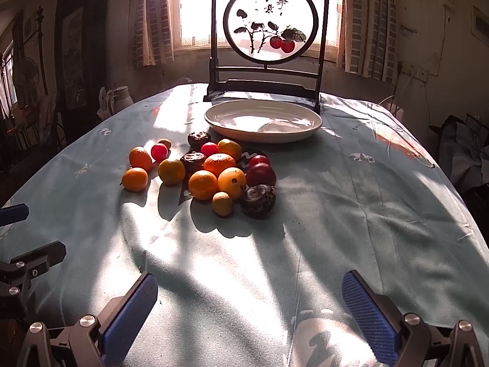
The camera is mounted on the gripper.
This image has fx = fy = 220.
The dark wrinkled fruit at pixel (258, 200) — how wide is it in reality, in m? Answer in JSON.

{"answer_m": 0.041}

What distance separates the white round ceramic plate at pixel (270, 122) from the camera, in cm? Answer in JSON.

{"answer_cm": 48.8}

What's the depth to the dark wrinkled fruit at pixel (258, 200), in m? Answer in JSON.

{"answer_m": 0.254}

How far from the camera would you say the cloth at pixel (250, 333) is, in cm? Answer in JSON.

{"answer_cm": 14.4}

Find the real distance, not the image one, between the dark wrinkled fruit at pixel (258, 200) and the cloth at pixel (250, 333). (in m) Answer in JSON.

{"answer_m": 0.149}

